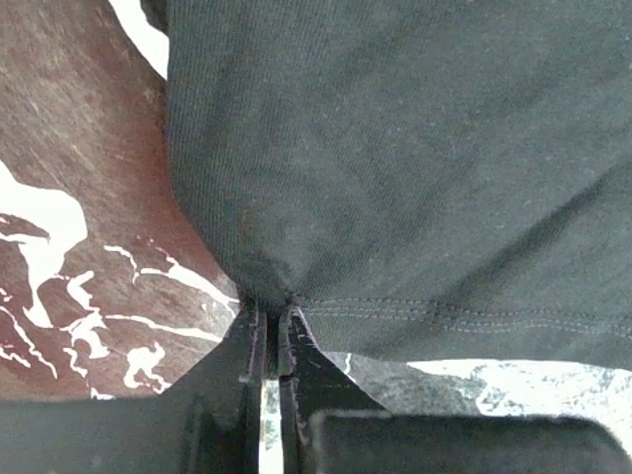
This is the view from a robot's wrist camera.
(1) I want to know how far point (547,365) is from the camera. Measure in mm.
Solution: 181
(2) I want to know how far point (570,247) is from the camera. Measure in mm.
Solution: 147
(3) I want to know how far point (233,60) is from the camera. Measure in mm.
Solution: 104
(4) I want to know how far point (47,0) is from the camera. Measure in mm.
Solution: 95
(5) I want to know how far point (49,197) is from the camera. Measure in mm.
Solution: 120
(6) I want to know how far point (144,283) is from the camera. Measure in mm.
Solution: 141
